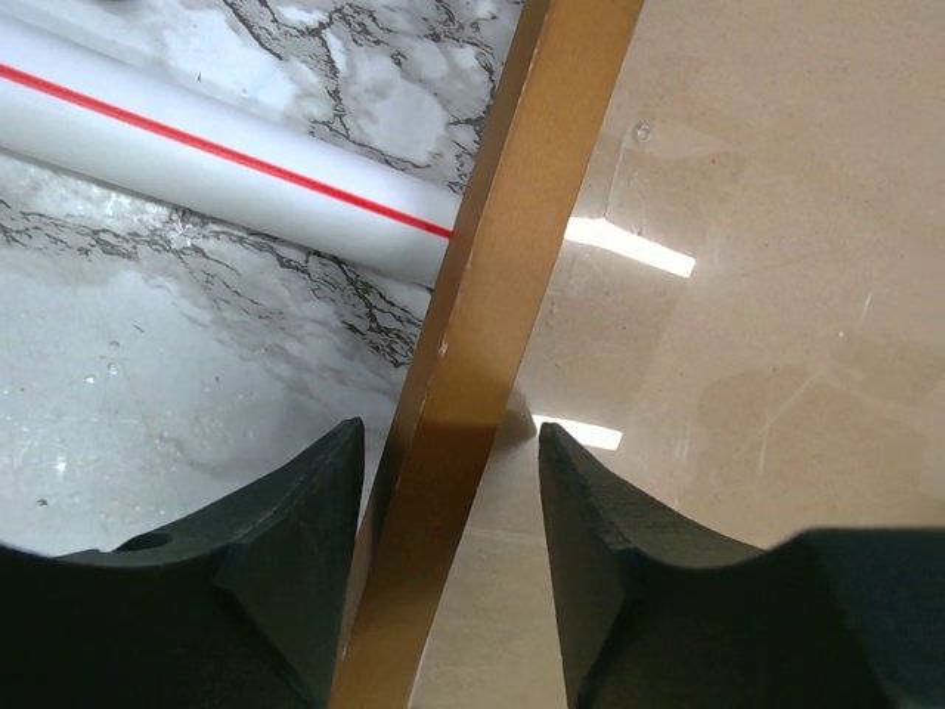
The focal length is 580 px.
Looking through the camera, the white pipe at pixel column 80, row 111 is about 112 millimeters away.
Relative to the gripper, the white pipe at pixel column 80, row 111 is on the left.
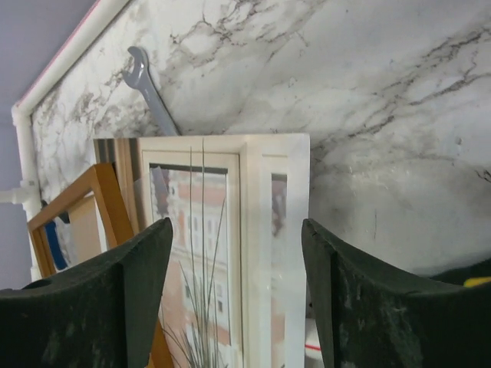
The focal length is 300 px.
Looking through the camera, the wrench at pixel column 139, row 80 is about 354 millimeters away.
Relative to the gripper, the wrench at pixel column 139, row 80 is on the left.
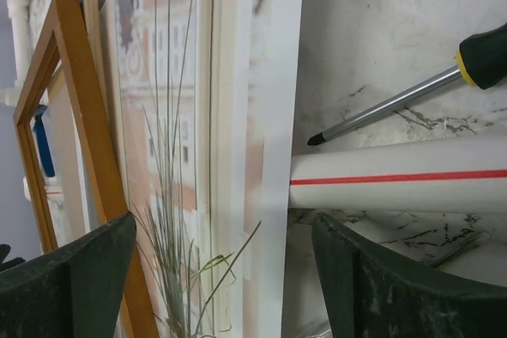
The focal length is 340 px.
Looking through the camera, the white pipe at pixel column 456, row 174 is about 98 millimeters away.
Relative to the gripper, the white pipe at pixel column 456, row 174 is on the right.
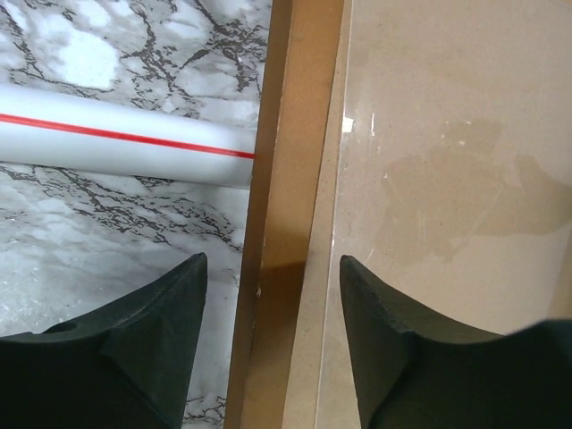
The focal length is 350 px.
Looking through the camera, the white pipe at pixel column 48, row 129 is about 109 millimeters away.
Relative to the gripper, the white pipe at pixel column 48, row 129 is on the left.
